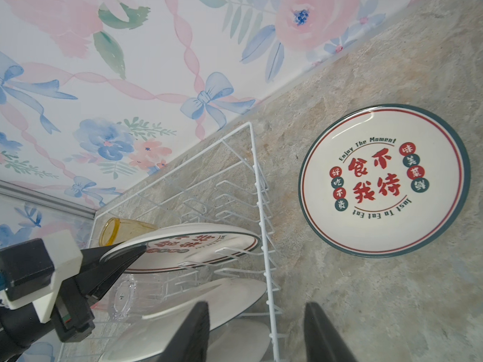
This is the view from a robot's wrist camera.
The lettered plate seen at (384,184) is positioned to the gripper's right.
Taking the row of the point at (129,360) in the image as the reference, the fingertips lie above it.
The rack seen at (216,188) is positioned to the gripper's left.
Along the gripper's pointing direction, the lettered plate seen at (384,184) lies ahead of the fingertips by 21.1 cm.
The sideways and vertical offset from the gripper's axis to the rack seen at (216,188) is 8.1 cm left and 16.3 cm down.
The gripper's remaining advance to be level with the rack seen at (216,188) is 39.2 cm.
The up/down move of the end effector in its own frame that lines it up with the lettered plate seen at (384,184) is 5.8 cm down.
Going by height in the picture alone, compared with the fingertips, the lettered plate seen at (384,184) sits higher.
